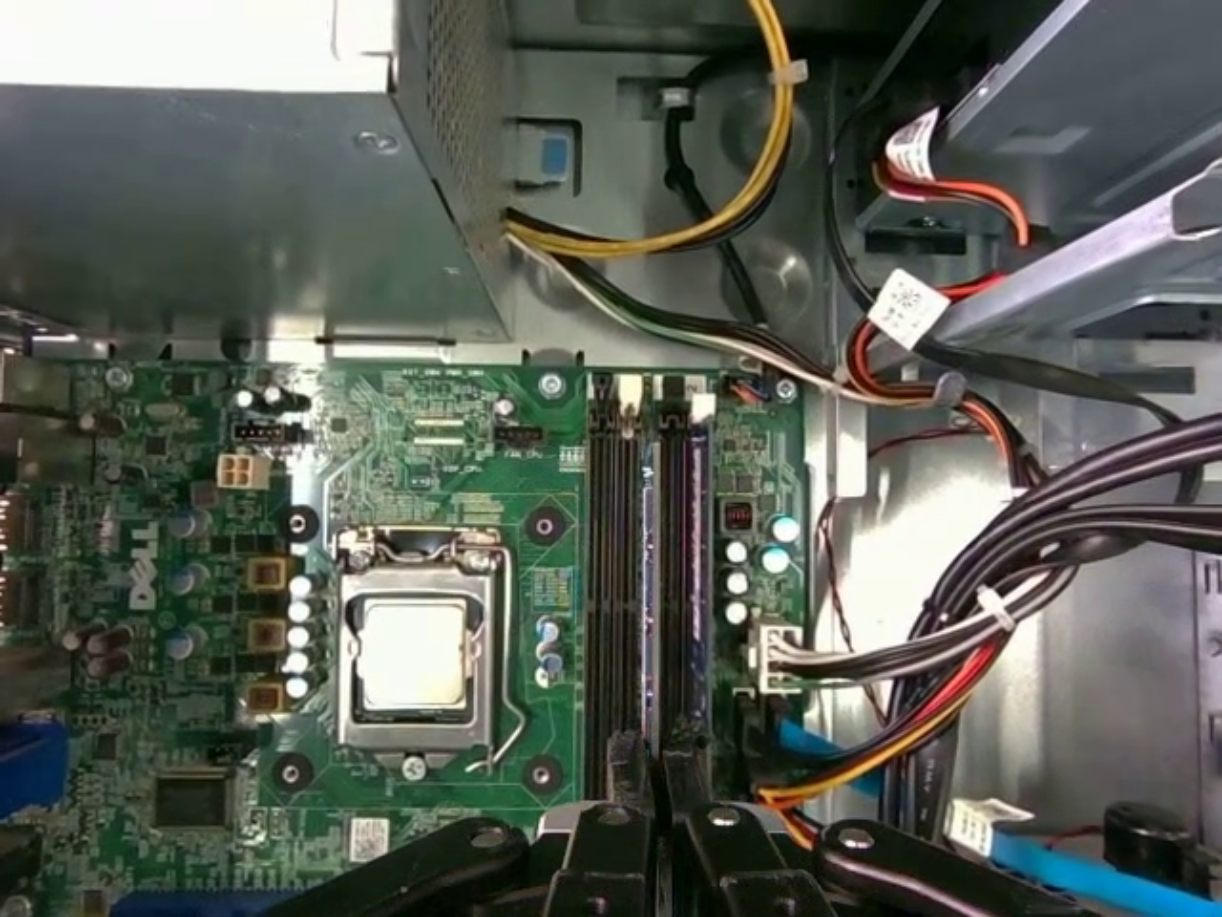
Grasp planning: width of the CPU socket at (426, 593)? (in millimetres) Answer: 46 mm
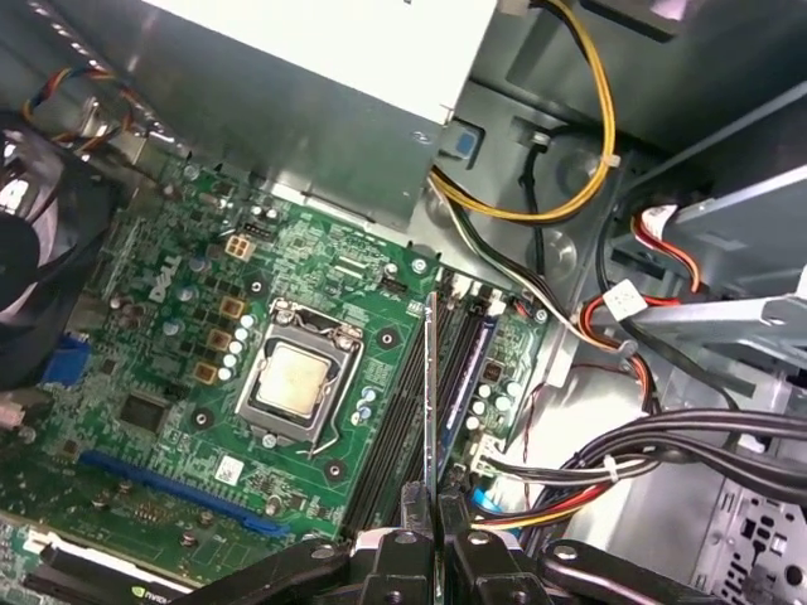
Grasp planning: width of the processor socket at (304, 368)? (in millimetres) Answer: 50 mm
